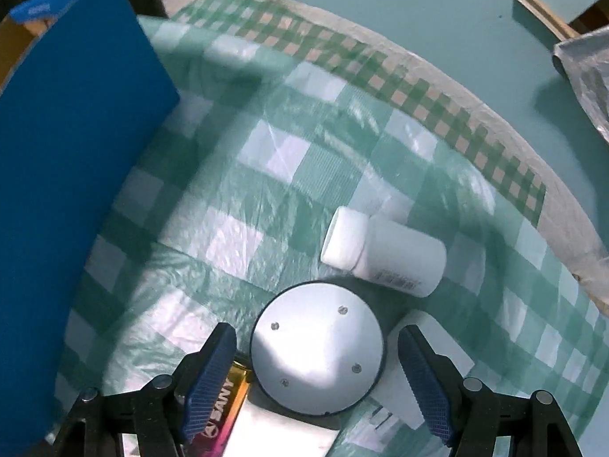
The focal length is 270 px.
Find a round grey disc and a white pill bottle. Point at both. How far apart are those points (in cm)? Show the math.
Round grey disc: at (317, 348), depth: about 11.1 cm
White pill bottle: at (384, 251), depth: about 12.1 cm
Difference across the image: about 5.1 cm
Depth difference = 12.1 - 11.1 = 1.0 cm
Distance = sqrt(difference across the image^2 + depth difference^2) = sqrt(5.1^2 + 1.0^2) = 5.2 cm
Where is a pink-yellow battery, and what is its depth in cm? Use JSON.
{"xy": [221, 419], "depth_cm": 12.3}
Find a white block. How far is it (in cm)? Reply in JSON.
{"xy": [277, 455], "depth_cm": 11.2}
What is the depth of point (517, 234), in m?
0.16
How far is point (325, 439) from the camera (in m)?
0.12
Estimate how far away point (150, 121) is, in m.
0.12
